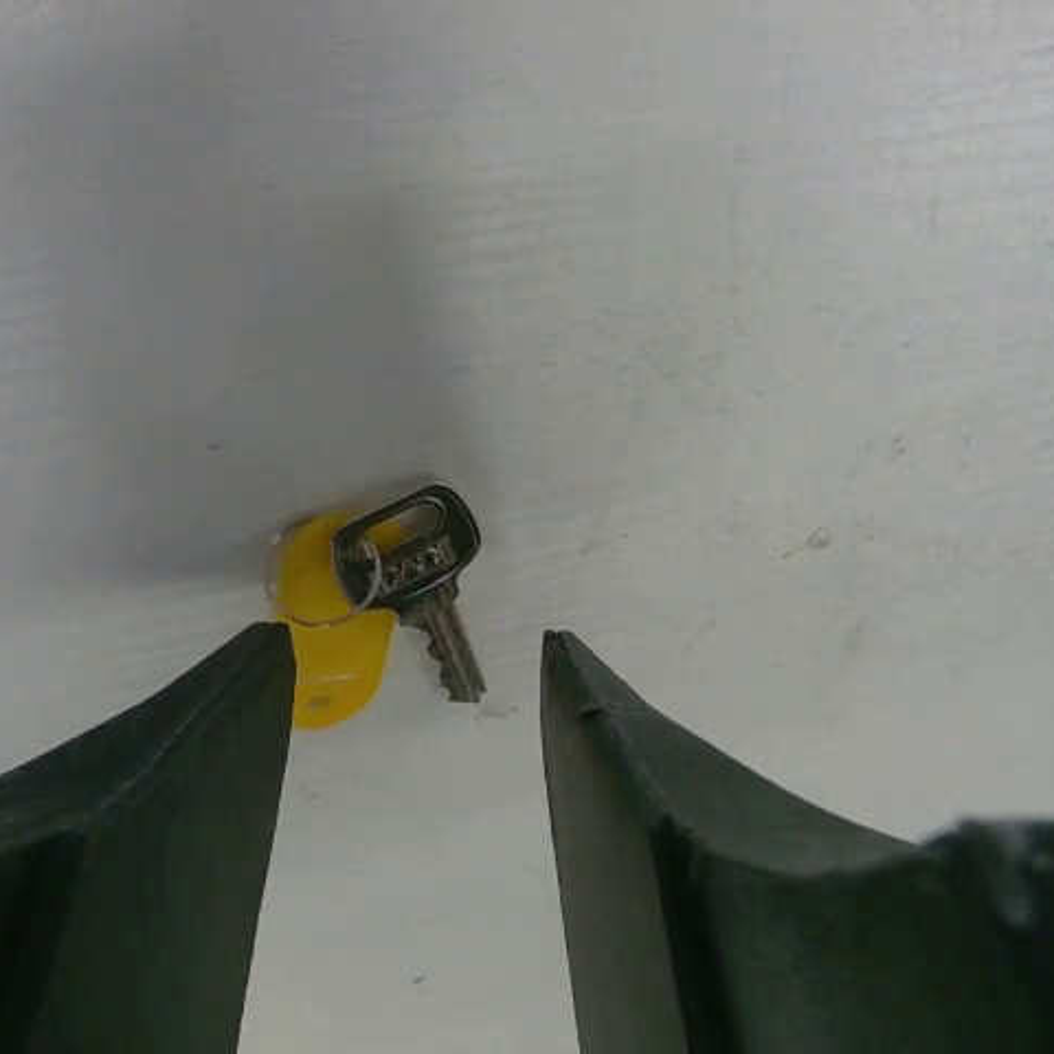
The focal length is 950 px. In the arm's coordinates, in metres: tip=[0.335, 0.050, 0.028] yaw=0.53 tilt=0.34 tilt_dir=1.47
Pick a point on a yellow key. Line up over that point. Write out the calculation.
Yellow key: pixel (339, 648)
Spot straight below the gripper: (400, 591)
Error right in the picture ≈ -0.011 m
Error up in the picture ≈ -0.011 m
Picture right, in the arm's axes = (cos(yaw), sin(yaw)) = (cos(0.53), sin(0.53)) = (0.863, 0.506)
Picture up, in the arm's axes = (-sin(yaw), cos(yaw)) = (-0.506, 0.863)
Move = error right × picture right + error up × picture up = -0.011 × (0.863, 0.506) + (-0.011) × (-0.506, 0.863) = (-0.004, -0.015) m
Goal = tip + move = (0.335, 0.050) + (-0.004, -0.015) = (0.331, 0.035) m
Length of the move = √((-0.004)² + (-0.015)²) = 0.016 m
Lined up before the move (within 0.02 m)? 0.016 < 0.02, so yes
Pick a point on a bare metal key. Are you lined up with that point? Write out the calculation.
Bare metal key: pixel (422, 561)
Spot straight below the gripper: (400, 591)
Error right in the picture ≈ 0.004 m
Error up in the picture ≈ 0.006 m
Picture right, in the arm's axes = (cos(yaw), sin(yaw)) = (cos(0.53), sin(0.53)) = (0.863, 0.506)
Picture up, in the arm's axes = (-sin(yaw), cos(yaw)) = (-0.506, 0.863)
Move = error right × picture right + error up × picture up = 0.004 × (0.863, 0.506) + 0.006 × (-0.506, 0.863) = (0.000, 0.007) m
Goal = tip + move = (0.335, 0.050) + (0.000, 0.007) = (0.335, 0.057) m
Length of the move = √(0.000² + 0.007²) = 0.007 m
Lined up (within 0.02 m)? 0.007 < 0.02, so yes
